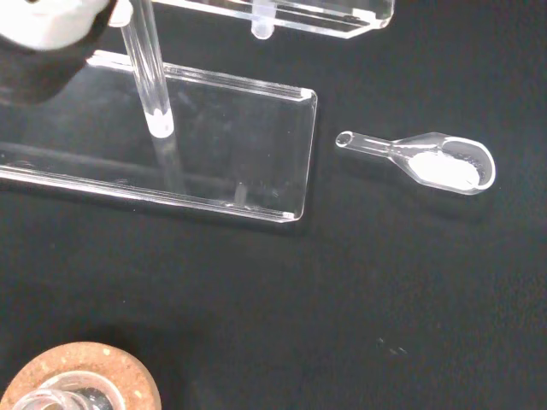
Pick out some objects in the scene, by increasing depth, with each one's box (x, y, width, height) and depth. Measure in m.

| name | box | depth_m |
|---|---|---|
| clear acrylic rack | [0, 0, 317, 223] | 0.343 |
| glass weighing scoop | [336, 132, 160, 63] | 0.351 |

